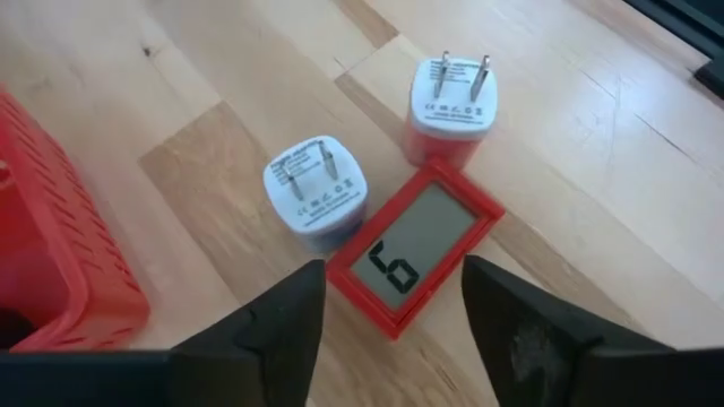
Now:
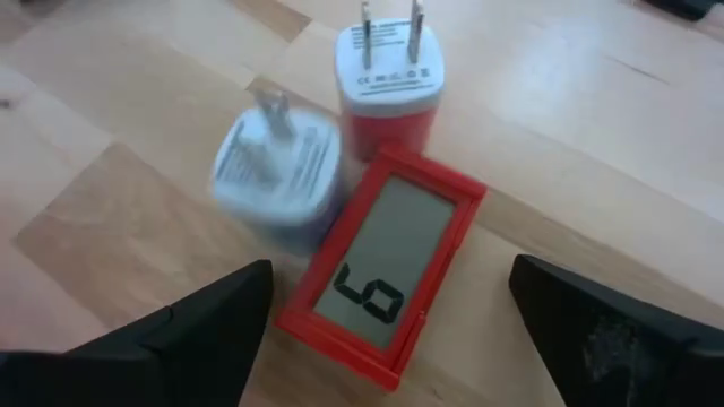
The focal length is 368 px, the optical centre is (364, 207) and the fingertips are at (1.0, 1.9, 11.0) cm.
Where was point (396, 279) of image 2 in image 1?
[416, 262]
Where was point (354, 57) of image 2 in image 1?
[428, 85]
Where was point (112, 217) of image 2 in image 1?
[212, 161]
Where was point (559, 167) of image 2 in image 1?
[572, 209]
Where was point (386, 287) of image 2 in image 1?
[407, 266]
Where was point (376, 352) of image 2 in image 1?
[388, 310]
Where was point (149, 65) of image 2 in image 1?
[260, 43]
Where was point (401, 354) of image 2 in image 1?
[405, 317]
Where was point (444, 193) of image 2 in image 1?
[470, 207]
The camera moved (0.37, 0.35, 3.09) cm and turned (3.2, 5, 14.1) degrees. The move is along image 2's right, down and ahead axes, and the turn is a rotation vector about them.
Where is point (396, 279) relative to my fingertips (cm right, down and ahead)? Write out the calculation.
In image 1: (416, 262)
Lens distortion: small
Corrected for the turn = (416, 262) rotated by (-3.2, -5, -14.1) degrees = (398, 272)
Parallax in y = 272 - 279 = -7 px, too small to triangulate
Depth by eye ≈ 9.8 cm
Right of the camera = (x - centre x) × depth / focal length = (396 - 364) × 9.8 / 368 = 0.9 cm
Down from the camera = (y - centre y) × depth / focal length = (279 - 207) × 9.8 / 368 = 1.9 cm
Offset = (right, down, depth) - fingertips = (0.9, 1.9, 9.8) - (1.0, 1.9, 11.0) = (-0.1, 0.0, -1.2) cm
Would closing now pinch that exact spot? yes
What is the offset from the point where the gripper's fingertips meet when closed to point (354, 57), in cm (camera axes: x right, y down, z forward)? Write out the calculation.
In image 1: (428, 85)
Lens distortion: small
Corrected for the turn = (428, 85) rotated by (-3.2, -5, -14.1) degrees = (367, 100)
Parallax in y = 100 - 57 = 43 px
Pixels from centre = 100 - 207 = -107 px
Depth = (focal length × move down - pixels from centre × move ahead) / parallax = (368 × 0.35 - (-107) × 3.09) / 43 = (128.8 - (-330.63)) / 43 = 459.43 / 43 = 10.7 cm
Right of the camera = (x - centre x) × depth / focal length = (354 - 364) × 10.7 / 368 = -0.3 cm
Down from the camera = (y - centre y) × depth / focal length = (57 - 207) × 10.7 / 368 = -4.4 cm
Offset = (right, down, depth) - fingertips = (-0.3, -4.4, 10.7) - (1.0, 1.9, 11.0) = (-1.3, -6.3, -0.3) cm
Would closing now pinch that exact spot? no
